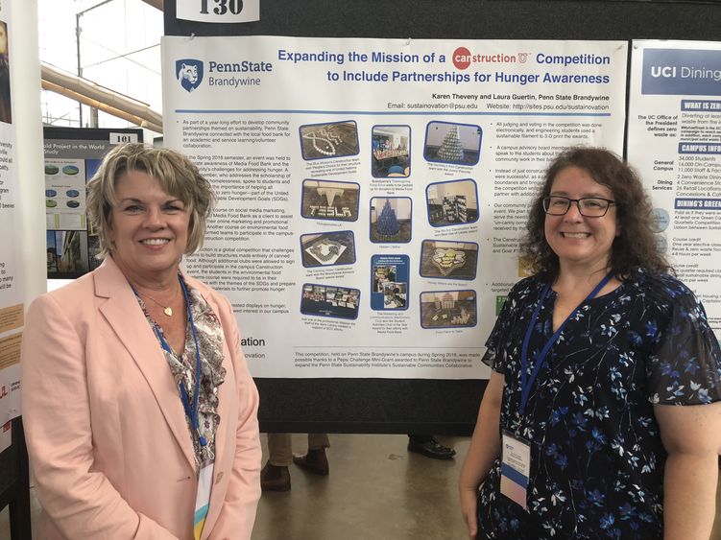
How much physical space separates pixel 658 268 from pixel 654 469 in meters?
0.49

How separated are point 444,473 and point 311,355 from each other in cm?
197

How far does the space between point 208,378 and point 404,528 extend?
191 centimetres

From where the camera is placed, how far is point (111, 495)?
1073 mm

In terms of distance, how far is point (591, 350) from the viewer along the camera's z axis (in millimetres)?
1123

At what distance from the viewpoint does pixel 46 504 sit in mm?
1057

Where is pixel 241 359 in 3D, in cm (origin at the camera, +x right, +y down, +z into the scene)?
(-34, 26, 138)

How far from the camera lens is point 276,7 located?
63.6 inches

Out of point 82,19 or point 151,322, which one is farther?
point 82,19

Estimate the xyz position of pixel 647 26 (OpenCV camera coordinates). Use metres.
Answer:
(0.99, -0.84, 1.63)

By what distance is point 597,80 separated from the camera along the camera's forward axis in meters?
1.64

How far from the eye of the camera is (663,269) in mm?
1221

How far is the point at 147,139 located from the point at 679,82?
5.99 metres

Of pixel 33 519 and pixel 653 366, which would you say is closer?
pixel 653 366

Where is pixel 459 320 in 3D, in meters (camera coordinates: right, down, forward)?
(0.36, 0.18, 1.72)

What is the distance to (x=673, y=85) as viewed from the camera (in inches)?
64.9

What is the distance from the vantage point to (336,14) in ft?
5.32

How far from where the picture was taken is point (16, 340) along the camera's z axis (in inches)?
56.2

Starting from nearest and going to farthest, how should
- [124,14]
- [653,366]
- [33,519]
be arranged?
[653,366] → [33,519] → [124,14]

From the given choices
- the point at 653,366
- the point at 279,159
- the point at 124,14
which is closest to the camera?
the point at 653,366

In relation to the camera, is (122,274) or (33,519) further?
(33,519)

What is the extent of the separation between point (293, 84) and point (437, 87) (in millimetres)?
497

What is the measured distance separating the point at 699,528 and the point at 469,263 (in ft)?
3.14
